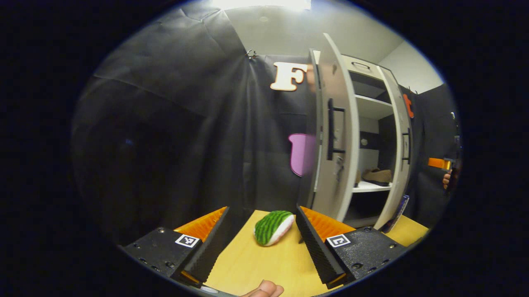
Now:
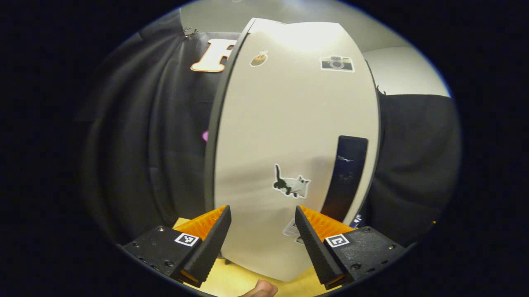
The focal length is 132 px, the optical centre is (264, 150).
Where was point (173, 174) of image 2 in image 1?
[261, 169]
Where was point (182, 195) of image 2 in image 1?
[264, 187]
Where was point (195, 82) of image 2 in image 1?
[276, 97]
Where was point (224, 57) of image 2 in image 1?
[293, 79]
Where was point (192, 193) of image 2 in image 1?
[275, 185]
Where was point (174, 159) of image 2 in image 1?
[263, 157]
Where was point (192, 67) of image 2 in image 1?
[272, 87]
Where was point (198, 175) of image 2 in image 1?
[282, 169]
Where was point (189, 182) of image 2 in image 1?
[274, 175]
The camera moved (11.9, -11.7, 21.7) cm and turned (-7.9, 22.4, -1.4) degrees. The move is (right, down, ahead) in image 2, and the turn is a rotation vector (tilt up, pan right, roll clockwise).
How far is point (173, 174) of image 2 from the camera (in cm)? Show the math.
Same point in image 1: (261, 169)
Lens distortion: too large to triangulate
Estimated depth ≈ 53.8 cm
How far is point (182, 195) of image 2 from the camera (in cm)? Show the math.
Same point in image 1: (264, 187)
Lens distortion: too large to triangulate
Estimated depth ≈ 56.7 cm
